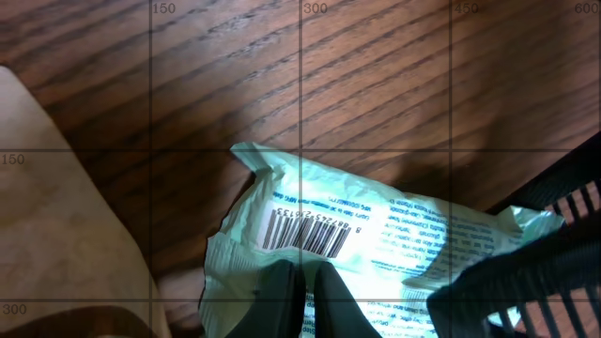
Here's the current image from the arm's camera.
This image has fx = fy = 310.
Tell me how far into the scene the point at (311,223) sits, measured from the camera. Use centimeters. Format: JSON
{"result_cm": 8.8}
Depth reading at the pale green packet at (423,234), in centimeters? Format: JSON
{"result_cm": 9.5}
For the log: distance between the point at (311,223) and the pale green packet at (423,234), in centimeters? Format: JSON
{"result_cm": 3.6}
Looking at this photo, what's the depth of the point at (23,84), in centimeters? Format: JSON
{"result_cm": 7.4}
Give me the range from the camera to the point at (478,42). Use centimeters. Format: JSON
{"result_cm": 11.7}
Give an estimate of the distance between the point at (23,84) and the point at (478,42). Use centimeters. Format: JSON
{"result_cm": 14.6}
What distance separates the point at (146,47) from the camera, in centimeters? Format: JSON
{"result_cm": 8.1}
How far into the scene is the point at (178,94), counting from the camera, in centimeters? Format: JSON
{"result_cm": 8.6}
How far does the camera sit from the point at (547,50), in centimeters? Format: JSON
{"result_cm": 13.0}
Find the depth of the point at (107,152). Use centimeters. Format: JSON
{"result_cm": 8.3}
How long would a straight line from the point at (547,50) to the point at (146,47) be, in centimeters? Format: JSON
{"result_cm": 15.6}
